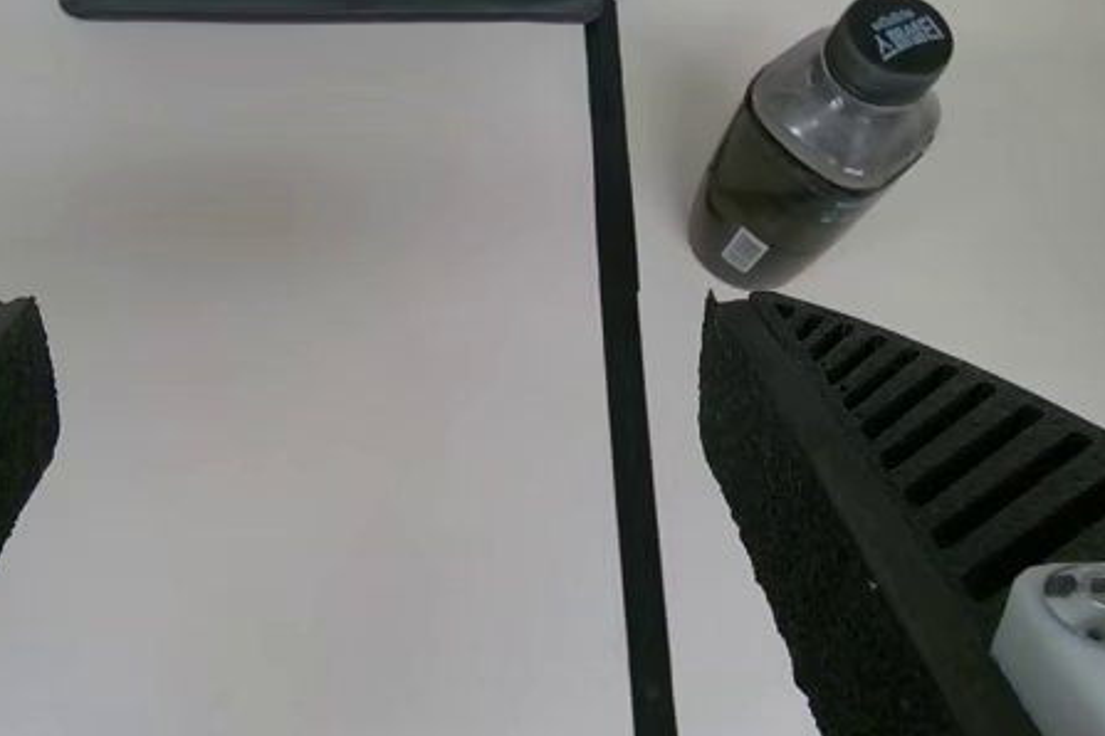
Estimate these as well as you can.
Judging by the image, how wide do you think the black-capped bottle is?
66 mm
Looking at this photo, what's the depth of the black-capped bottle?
356 mm
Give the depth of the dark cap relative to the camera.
334 mm
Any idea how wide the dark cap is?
38 mm
